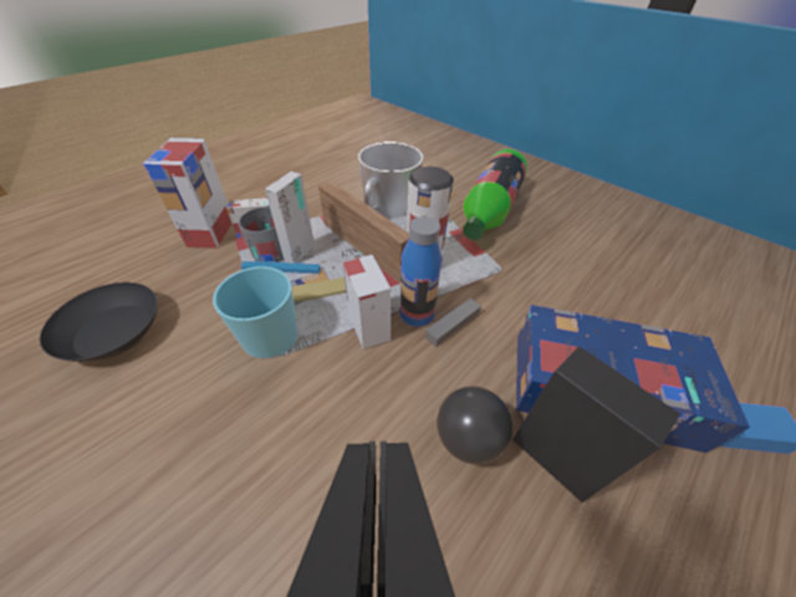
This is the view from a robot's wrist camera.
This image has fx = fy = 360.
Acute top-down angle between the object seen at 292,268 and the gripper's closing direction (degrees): 4
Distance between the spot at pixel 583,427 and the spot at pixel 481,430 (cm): 7.5
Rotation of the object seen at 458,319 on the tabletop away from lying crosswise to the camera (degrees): 42
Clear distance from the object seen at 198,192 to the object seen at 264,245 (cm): 5.3
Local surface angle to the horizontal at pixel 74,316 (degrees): 52
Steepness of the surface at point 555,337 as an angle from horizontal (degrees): 0
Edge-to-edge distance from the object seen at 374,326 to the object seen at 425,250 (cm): 2.5
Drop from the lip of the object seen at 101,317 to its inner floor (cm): 2.4
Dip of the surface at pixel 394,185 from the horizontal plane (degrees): 87
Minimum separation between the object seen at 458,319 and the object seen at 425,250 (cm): 1.2
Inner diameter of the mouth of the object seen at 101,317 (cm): 11.3
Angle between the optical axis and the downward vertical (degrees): 43
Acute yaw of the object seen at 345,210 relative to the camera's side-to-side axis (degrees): 47
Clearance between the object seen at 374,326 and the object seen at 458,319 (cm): 4.2
